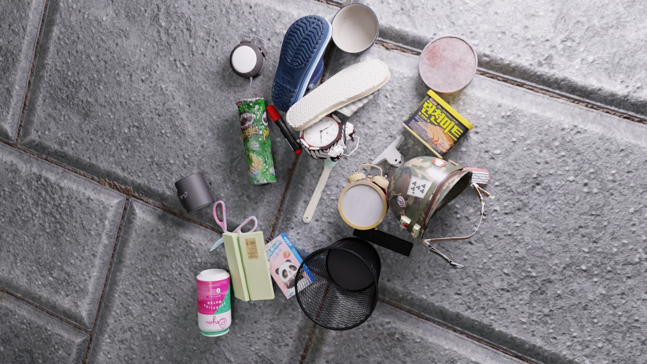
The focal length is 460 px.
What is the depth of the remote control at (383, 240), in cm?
116.8
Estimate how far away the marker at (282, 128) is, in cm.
120.3
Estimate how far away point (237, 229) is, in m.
1.263
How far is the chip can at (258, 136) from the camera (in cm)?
119.7
